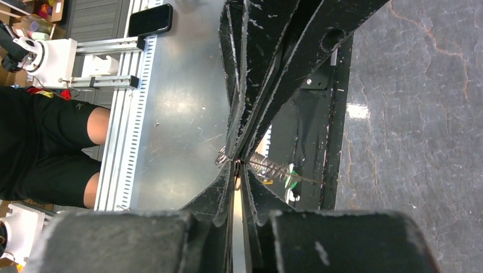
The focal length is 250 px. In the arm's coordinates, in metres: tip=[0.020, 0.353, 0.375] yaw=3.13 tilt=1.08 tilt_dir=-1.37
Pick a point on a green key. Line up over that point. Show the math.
Green key: at (292, 178)
Where the gripper would land: (306, 172)
Offset right in the picture ≈ -0.027 m
Offset up in the picture ≈ -0.011 m
Picture right, in the arm's axes = (cos(yaw), sin(yaw)) = (cos(3.13), sin(3.13)) = (-1.000, 0.012)
Picture up, in the arm's axes = (-sin(yaw), cos(yaw)) = (-0.012, -1.000)
Move = offset right · picture right + offset up · picture up = -0.027 · (-1.000, 0.012) + (-0.011) · (-0.012, -1.000) = (0.027, 0.011) m
New position = tip + move = (0.020, 0.353) + (0.027, 0.011) = (0.047, 0.364) m
Length of the move = √(0.027² + 0.011²) = 0.029 m
Already lined up (within 0.02 m)? 0.029 ≥ 0.02, so no
